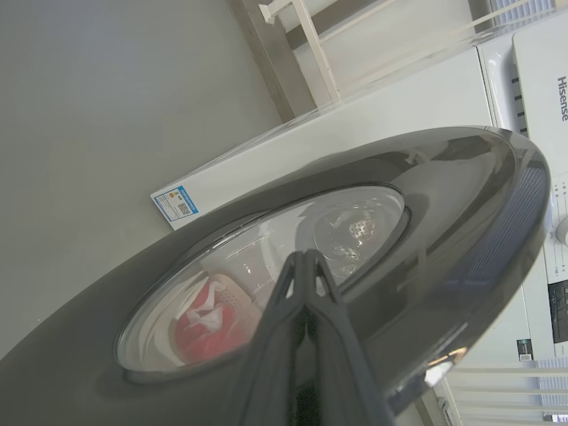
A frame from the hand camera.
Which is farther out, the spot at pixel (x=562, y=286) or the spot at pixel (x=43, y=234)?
The spot at pixel (x=43, y=234)
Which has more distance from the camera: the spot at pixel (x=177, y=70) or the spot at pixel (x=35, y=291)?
The spot at pixel (x=177, y=70)
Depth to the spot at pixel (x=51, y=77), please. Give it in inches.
21.8 inches
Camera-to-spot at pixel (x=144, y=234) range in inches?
25.6 inches
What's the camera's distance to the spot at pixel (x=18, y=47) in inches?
20.2 inches
